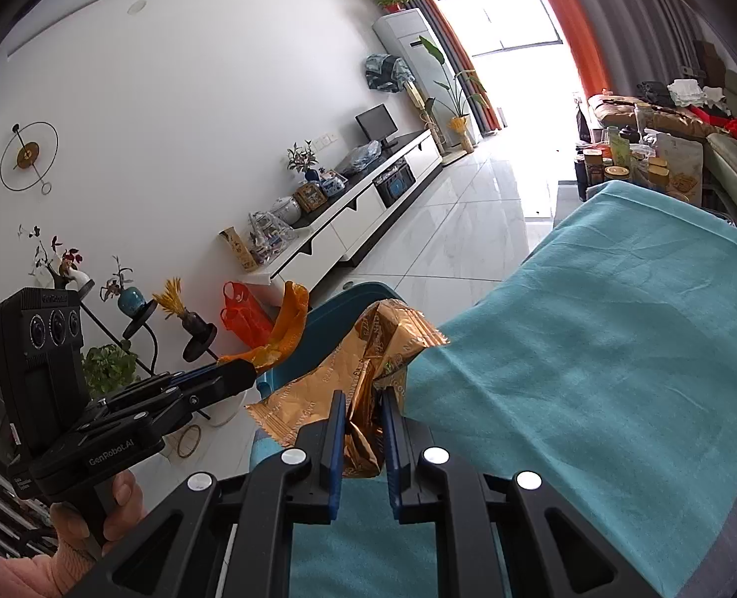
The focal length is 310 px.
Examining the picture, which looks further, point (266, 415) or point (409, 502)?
point (266, 415)

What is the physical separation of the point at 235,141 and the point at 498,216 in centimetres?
165.9

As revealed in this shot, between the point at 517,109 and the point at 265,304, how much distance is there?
334.8cm

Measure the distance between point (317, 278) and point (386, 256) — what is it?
1.439 ft

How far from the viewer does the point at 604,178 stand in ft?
2.079

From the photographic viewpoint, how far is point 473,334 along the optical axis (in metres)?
0.188

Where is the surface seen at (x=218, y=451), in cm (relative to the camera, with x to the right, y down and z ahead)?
(-74.1, 74.0, 123.7)

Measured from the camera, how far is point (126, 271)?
1059 millimetres

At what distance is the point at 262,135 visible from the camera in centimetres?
172.2

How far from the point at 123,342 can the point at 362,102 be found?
2.549 meters

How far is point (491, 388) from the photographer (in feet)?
0.504

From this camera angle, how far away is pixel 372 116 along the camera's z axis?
2301 mm

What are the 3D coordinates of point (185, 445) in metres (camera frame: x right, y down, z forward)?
(-1.050, 0.815, 1.368)

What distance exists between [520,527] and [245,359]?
0.543 ft

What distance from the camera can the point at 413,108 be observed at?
269.6 centimetres

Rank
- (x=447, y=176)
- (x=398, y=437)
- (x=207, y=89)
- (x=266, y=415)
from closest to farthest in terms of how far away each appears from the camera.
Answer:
(x=398, y=437) → (x=266, y=415) → (x=207, y=89) → (x=447, y=176)

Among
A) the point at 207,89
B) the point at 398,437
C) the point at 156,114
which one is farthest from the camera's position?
the point at 207,89

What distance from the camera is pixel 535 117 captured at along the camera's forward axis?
266.6cm

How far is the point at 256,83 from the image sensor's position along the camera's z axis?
5.319 ft

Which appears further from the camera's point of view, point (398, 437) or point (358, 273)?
point (358, 273)

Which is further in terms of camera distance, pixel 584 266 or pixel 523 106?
pixel 523 106

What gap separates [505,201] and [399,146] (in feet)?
3.378

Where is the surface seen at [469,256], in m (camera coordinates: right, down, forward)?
(0.512, -0.220, 1.482)
